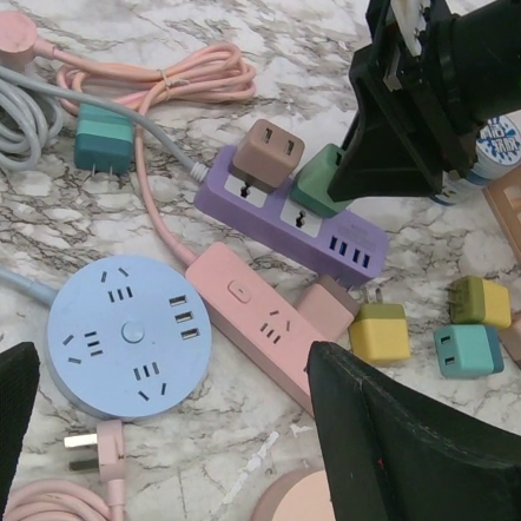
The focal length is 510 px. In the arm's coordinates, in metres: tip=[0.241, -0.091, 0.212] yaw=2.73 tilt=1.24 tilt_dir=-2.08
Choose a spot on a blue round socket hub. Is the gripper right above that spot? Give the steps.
Blue round socket hub: at (129, 323)
Going straight down, the gripper lands at: (94, 418)
Offset right in the picture ≈ 0.017 m
Offset up in the picture ≈ 0.060 m
Picture right, in the arm's axes = (cos(yaw), sin(yaw)) = (cos(2.73), sin(2.73)) = (-0.916, 0.400)
Picture up, in the arm's axes = (-sin(yaw), cos(yaw)) = (-0.400, -0.916)
Move = offset right * picture right + offset up * picture up = 0.017 * (-0.916, 0.400) + 0.060 * (-0.400, -0.916) = (-0.040, -0.048) m
Target = tip + move = (0.241, -0.091) + (-0.040, -0.048) = (0.201, -0.139) m
Length of the move = sqrt((-0.040)^2 + (-0.048)^2) = 0.062 m
Lined up (within 0.02 m)? 0.062 >= 0.02, so no
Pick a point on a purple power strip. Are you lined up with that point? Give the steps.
Purple power strip: at (337, 244)
Going straight down, the gripper lands at: (94, 418)
Offset right in the picture ≈ 0.181 m
Offset up in the picture ≈ 0.139 m
Picture right, in the arm's axes = (cos(yaw), sin(yaw)) = (cos(2.73), sin(2.73)) = (-0.916, 0.400)
Picture up, in the arm's axes = (-sin(yaw), cos(yaw)) = (-0.400, -0.916)
Move = offset right * picture right + offset up * picture up = 0.181 * (-0.916, 0.400) + 0.139 * (-0.400, -0.916) = (-0.221, -0.055) m
Target = tip + move = (0.241, -0.091) + (-0.221, -0.055) = (0.020, -0.146) m
Length of the move = sqrt((-0.221)^2 + (-0.055)^2) = 0.228 m
Lined up (within 0.02 m)? 0.228 >= 0.02, so no
